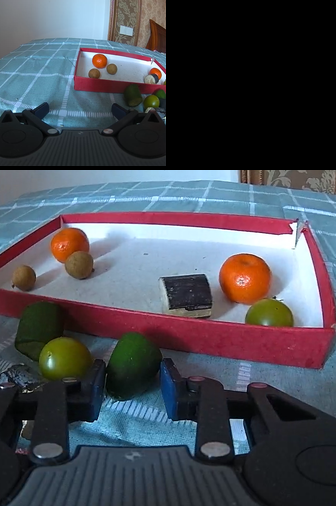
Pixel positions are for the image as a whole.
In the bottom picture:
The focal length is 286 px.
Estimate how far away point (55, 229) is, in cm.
37.7
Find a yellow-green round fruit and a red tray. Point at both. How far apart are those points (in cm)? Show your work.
Yellow-green round fruit: pixel (64, 359), depth ≈ 15.7 cm
Red tray: pixel (211, 340), depth ≈ 17.1 cm
Offset across the image ≈ 8.8 cm
Depth offset = 17.1 - 15.7 = 1.4 cm
Distance = √(offset across the image² + depth offset²) = √(8.8² + 1.4²) = 8.9 cm
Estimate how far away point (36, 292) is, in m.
0.28
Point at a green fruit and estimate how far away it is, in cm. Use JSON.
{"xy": [133, 368], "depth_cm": 13.4}
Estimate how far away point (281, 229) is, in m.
0.29
